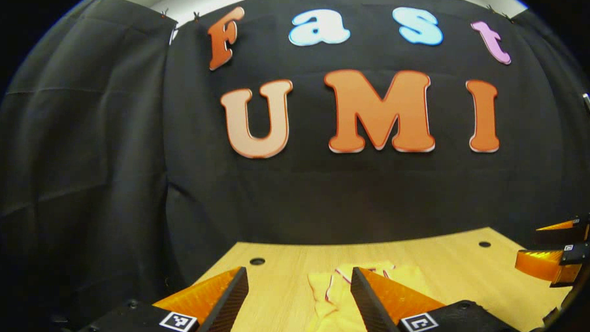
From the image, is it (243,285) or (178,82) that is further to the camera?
(178,82)

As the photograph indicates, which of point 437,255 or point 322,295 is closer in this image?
point 322,295

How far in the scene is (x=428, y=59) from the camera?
1.901 ft

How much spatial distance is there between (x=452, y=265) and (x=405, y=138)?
0.518m

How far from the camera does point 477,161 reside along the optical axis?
1.991 feet

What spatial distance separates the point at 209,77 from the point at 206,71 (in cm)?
6.2

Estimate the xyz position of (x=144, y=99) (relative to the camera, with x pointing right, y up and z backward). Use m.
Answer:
(-0.692, 0.365, -0.738)

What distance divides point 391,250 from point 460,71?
0.849 m

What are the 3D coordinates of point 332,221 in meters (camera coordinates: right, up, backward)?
(0.142, -0.241, -0.763)

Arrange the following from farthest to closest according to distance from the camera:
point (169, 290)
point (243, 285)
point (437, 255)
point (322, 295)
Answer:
point (169, 290) > point (437, 255) > point (322, 295) > point (243, 285)

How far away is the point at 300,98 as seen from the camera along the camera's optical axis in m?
0.741

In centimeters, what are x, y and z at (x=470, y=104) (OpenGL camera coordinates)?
(67.7, 28.9, -57.0)

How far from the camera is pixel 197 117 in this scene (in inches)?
34.27

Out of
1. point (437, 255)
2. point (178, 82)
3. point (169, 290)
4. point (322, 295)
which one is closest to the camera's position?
point (322, 295)

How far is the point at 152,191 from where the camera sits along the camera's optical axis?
722 mm

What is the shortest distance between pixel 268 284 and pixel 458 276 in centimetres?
57.4

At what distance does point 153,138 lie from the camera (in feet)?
2.529

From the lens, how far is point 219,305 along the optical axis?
0.272 feet

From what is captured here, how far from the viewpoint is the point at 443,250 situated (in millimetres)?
562

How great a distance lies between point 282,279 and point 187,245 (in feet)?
1.679

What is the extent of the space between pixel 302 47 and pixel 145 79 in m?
0.752

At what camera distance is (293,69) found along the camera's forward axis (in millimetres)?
746

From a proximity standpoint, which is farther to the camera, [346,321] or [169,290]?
[169,290]
